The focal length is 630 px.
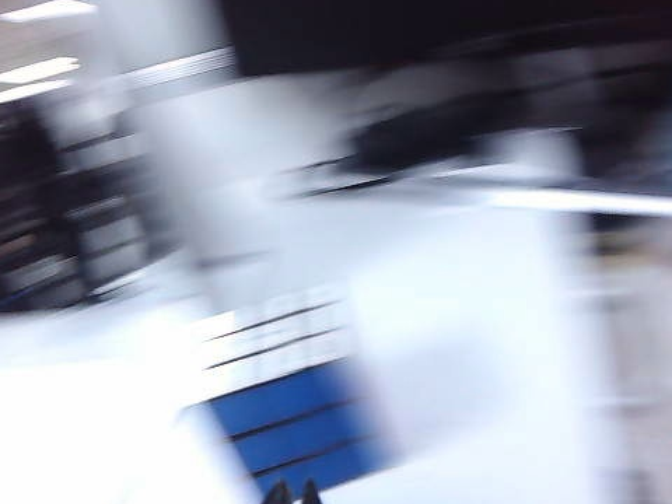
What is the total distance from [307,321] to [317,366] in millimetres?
29

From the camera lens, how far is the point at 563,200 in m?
0.38

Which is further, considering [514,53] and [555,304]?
[514,53]

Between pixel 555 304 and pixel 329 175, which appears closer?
pixel 555 304

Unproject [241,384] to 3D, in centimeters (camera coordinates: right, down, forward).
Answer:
(-3.3, 4.7, 22.7)

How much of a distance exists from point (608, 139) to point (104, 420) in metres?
0.40

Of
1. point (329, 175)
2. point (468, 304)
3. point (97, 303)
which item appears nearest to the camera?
point (468, 304)

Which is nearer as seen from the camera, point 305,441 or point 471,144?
point 305,441

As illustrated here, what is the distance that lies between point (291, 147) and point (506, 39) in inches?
11.23

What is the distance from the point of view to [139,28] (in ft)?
2.16

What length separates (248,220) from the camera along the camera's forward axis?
0.51 m

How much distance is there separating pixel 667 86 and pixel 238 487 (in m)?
0.41

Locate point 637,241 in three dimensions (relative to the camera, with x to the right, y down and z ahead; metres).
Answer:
(0.201, -0.007, 0.420)

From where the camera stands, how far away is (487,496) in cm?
22.4

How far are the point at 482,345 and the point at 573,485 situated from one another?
0.09m

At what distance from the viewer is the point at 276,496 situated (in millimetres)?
90

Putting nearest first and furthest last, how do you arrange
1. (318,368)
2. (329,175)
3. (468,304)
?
(318,368)
(468,304)
(329,175)

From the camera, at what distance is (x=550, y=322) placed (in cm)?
29.5

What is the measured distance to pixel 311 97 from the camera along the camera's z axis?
24.07 inches

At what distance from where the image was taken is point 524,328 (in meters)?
0.30

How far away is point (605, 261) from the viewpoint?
398mm

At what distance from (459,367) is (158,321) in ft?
0.68

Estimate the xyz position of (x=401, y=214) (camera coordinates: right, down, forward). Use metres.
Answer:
(0.045, -0.026, 0.437)
